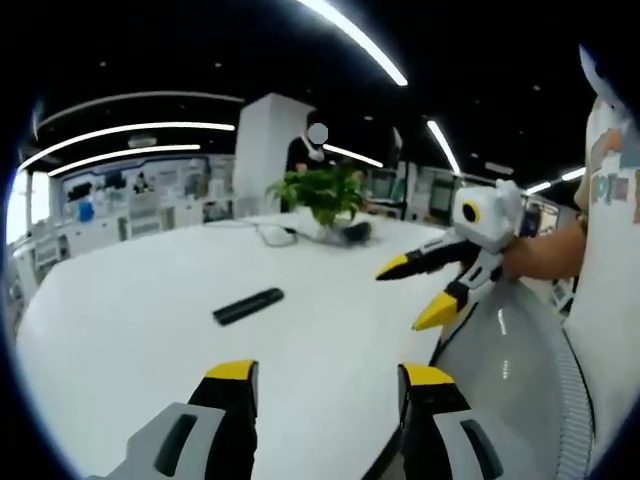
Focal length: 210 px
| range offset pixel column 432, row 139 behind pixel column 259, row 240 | 254cm |
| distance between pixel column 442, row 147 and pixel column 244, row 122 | 376cm |
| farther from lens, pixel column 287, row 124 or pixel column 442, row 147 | pixel column 442, row 147 |
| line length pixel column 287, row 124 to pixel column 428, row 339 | 358cm |
